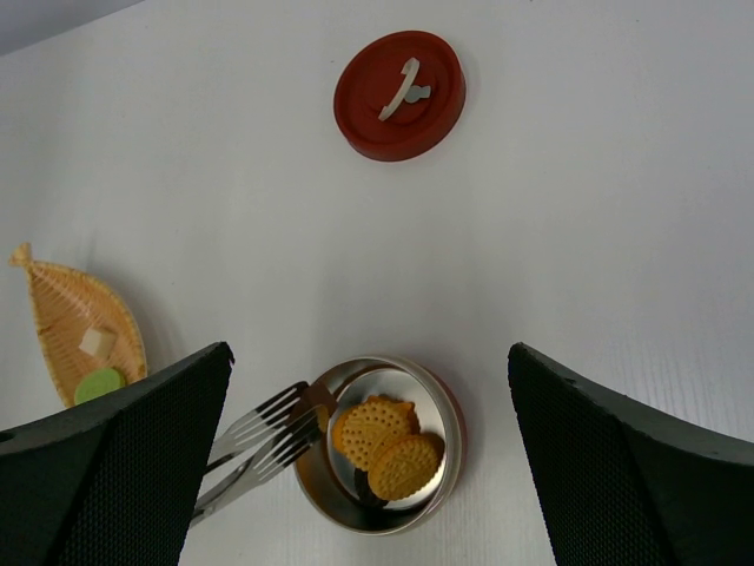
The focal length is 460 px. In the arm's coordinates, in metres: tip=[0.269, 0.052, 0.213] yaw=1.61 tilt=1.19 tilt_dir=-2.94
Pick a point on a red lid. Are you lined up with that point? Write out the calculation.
Red lid: pixel (372, 79)
Spot straight below the gripper: (471, 389)
Offset right in the image ≈ -0.066 m
Offset up in the image ≈ 0.263 m
Image right, in the arm's axes = (cos(yaw), sin(yaw)) = (cos(1.61), sin(1.61)) = (-0.039, 0.999)
Image up, in the arm's axes = (-sin(yaw), cos(yaw)) = (-0.999, -0.039)
Move = offset right * image right + offset up * image up = -0.066 * (-0.039, 0.999) + 0.263 * (-0.999, -0.039) = (-0.260, -0.076) m
Target = tip + move = (0.269, 0.052) + (-0.260, -0.076) = (0.009, -0.024) m
Length of the move = sqrt((-0.260)^2 + (-0.076)^2) = 0.271 m
Lined up (within 0.02 m)? 0.271 >= 0.02, so no
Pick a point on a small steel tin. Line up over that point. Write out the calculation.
Small steel tin: pixel (323, 471)
Spot straight below the gripper: (471, 389)
Offset right in the image ≈ -0.104 m
Offset up in the image ≈ -0.056 m
Image right, in the arm's axes = (cos(yaw), sin(yaw)) = (cos(1.61), sin(1.61)) = (-0.039, 0.999)
Image up, in the arm's axes = (-sin(yaw), cos(yaw)) = (-0.999, -0.039)
Move = offset right * image right + offset up * image up = -0.104 * (-0.039, 0.999) + (-0.056) * (-0.999, -0.039) = (0.060, -0.102) m
Target = tip + move = (0.269, 0.052) + (0.060, -0.102) = (0.329, -0.050) m
Length of the move = sqrt(0.060^2 + (-0.102)^2) = 0.118 m
Lined up to begin with (within 0.02 m)? 0.118 >= 0.02, so no
